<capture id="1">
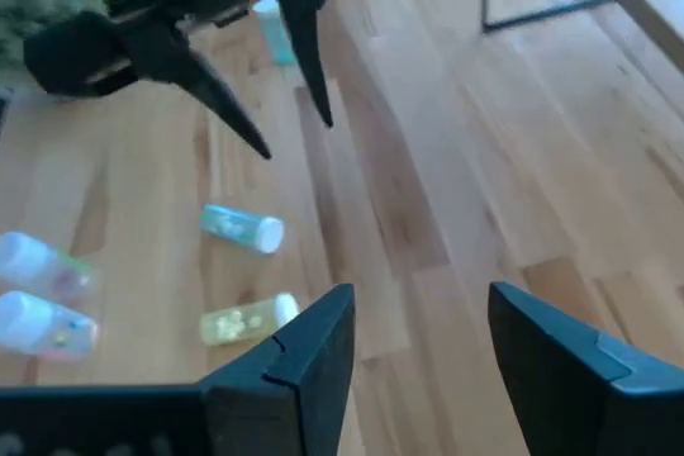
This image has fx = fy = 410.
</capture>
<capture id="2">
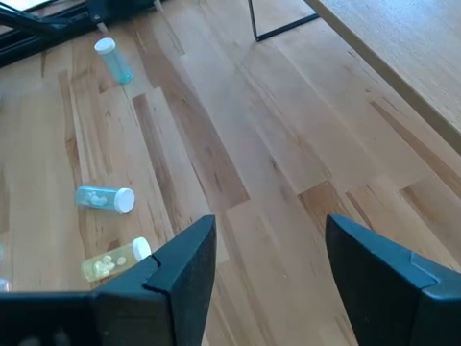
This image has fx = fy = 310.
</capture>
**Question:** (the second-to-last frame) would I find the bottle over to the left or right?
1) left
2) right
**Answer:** 1

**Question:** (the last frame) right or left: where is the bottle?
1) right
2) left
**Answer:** 2

